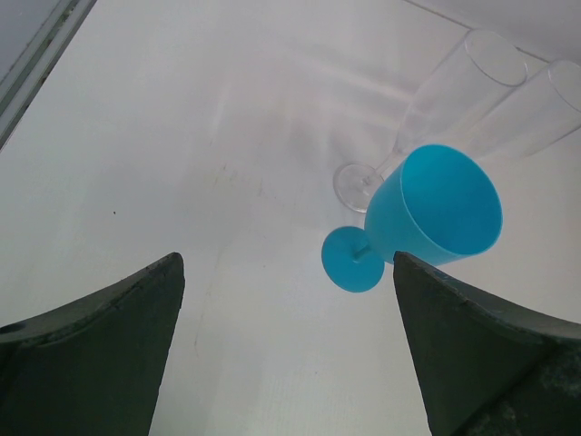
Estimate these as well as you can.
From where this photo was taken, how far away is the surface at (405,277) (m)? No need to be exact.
0.13 meters
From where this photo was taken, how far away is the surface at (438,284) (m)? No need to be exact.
0.11 meters
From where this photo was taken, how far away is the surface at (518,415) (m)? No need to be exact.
0.07 meters
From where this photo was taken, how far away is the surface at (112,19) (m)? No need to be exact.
0.42 meters
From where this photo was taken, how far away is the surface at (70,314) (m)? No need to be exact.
0.08 meters
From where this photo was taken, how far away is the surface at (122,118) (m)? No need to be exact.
0.38 meters
